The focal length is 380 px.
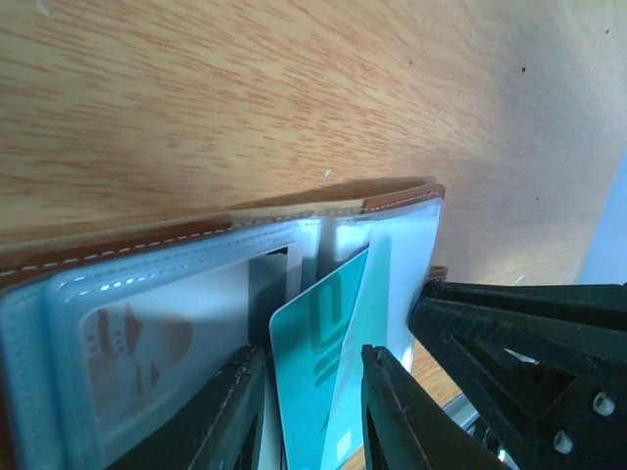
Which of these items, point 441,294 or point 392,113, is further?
point 441,294

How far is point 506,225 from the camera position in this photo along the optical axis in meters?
0.247

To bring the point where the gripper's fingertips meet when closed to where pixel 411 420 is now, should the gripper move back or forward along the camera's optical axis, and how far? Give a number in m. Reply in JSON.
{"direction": "back", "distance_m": 0.034}

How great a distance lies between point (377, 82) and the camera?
0.378 ft

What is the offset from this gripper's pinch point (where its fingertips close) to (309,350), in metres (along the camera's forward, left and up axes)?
(0.011, 0.001, 0.001)

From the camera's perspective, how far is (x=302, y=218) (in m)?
0.100

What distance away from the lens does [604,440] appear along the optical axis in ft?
0.385

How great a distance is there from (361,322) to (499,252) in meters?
0.166

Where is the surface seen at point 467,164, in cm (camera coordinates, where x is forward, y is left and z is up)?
(17.7, -7.3, 3.2)

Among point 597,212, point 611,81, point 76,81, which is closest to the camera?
point 76,81

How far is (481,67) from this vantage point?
160mm

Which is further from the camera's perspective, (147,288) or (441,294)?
(441,294)

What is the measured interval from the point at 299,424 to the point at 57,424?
67mm

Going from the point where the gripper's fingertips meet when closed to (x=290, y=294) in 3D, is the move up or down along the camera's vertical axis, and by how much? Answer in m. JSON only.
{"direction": "up", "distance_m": 0.017}

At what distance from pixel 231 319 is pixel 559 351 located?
103 millimetres

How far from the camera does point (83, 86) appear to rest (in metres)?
0.062

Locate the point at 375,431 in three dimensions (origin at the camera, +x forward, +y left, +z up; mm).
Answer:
(92, -16, -48)

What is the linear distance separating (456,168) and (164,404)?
14.6 cm

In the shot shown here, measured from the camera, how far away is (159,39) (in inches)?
2.70

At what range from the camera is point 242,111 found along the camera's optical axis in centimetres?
8.5

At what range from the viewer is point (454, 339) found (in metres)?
0.145

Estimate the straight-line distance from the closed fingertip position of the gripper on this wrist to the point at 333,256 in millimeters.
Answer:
30

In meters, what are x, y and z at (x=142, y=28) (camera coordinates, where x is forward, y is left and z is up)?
(0.066, 0.029, 0.035)

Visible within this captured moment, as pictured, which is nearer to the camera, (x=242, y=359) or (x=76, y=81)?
(x=76, y=81)

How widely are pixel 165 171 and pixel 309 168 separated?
0.041 meters

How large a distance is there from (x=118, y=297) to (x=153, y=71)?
4.1cm

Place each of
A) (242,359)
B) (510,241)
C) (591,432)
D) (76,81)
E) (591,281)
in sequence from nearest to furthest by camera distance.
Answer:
(76,81) → (242,359) → (591,432) → (510,241) → (591,281)
